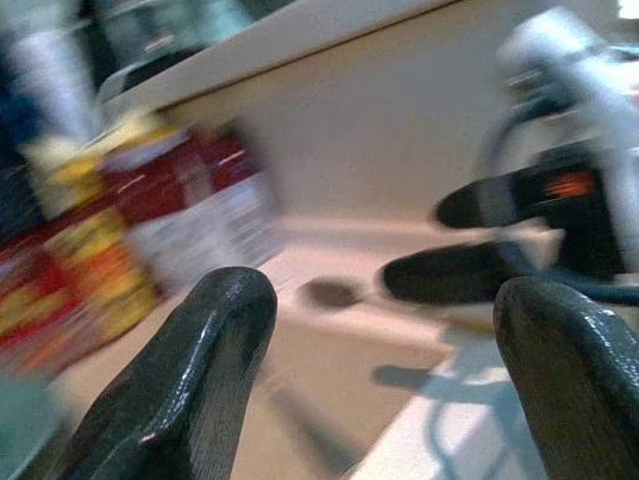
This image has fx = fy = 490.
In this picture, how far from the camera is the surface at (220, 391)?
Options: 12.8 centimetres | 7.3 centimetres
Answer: 7.3 centimetres
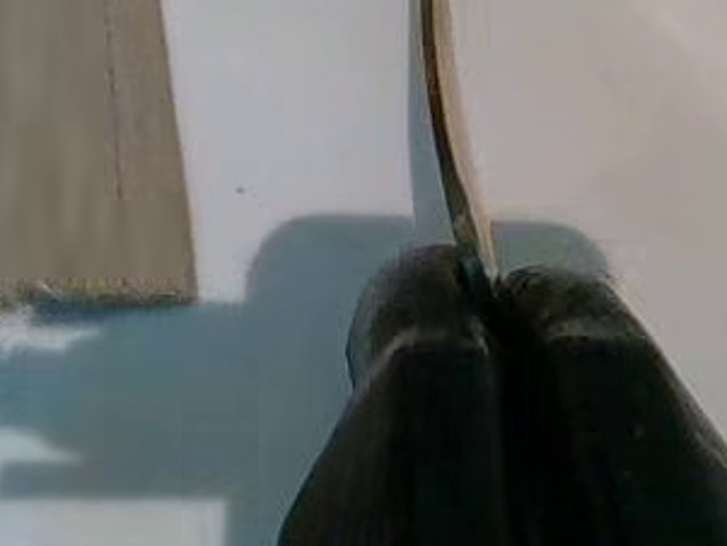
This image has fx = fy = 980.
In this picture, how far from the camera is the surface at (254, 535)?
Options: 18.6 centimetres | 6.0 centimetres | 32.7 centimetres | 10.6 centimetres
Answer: 10.6 centimetres
